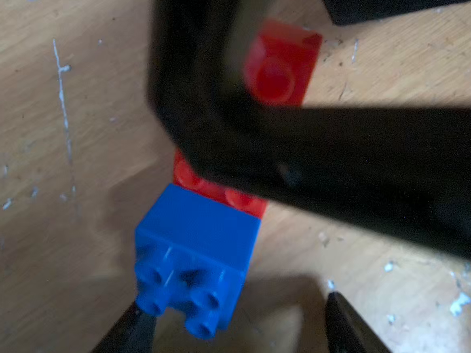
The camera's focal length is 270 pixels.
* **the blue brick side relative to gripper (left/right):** left
